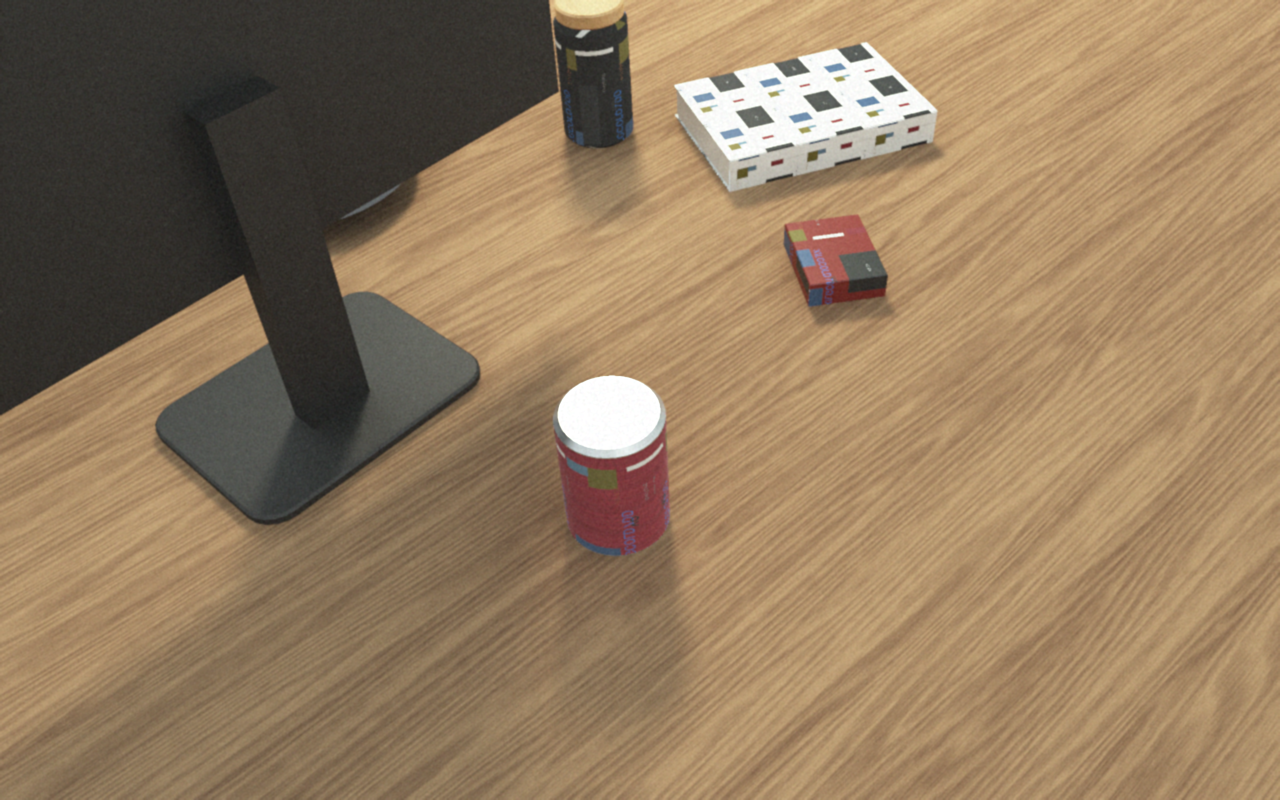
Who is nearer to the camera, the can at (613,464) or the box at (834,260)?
can

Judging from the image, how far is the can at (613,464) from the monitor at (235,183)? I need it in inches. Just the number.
11.9

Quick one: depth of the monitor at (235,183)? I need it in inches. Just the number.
29.0

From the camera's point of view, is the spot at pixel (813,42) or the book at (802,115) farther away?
spot at pixel (813,42)

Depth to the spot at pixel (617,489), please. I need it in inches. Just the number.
29.5

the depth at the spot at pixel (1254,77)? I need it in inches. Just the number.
47.6

